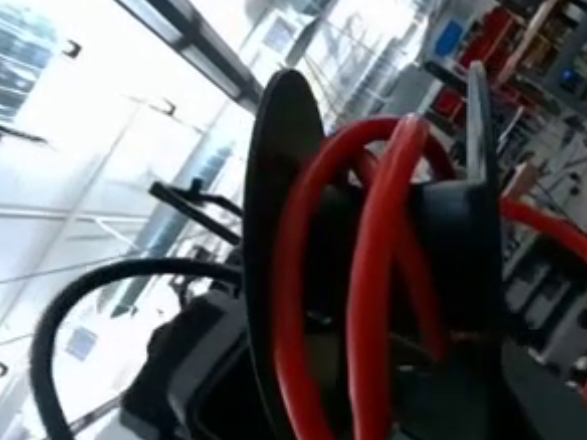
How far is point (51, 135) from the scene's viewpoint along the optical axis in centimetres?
378.9

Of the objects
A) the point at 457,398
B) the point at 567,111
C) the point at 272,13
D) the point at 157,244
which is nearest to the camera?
the point at 457,398

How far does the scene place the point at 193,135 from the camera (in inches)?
203.49

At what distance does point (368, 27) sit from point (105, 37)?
7.469ft

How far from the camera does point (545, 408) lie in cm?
7.1

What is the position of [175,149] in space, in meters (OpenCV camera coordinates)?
(-0.824, -0.511, 5.090)

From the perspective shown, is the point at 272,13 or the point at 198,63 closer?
the point at 198,63

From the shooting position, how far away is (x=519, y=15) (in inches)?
191.79

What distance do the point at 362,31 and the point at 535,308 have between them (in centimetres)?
530.6

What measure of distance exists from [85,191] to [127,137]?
42.6cm

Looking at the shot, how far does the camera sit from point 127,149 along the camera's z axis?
4.525 meters

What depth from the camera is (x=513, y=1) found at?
4922 millimetres

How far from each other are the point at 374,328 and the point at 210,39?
3398 mm

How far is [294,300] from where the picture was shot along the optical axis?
11.3 centimetres

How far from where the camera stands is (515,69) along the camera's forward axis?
460.4cm

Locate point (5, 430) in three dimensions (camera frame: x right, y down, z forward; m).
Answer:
(-1.821, 1.374, 4.593)

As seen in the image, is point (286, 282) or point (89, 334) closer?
point (286, 282)
